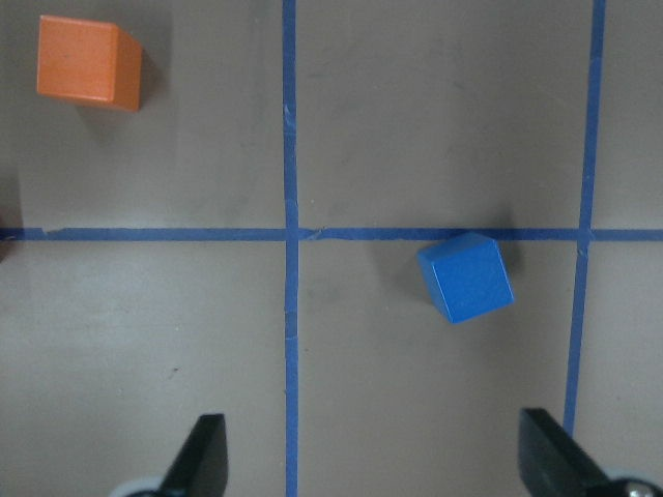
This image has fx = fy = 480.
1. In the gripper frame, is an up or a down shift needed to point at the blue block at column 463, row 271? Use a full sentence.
For pointing at the blue block at column 463, row 271, the required vertical shift in the gripper frame is up.
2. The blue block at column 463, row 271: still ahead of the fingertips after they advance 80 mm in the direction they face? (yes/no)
yes
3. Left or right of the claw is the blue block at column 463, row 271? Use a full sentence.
To grasp the blue block at column 463, row 271, the jaws have to slide right.
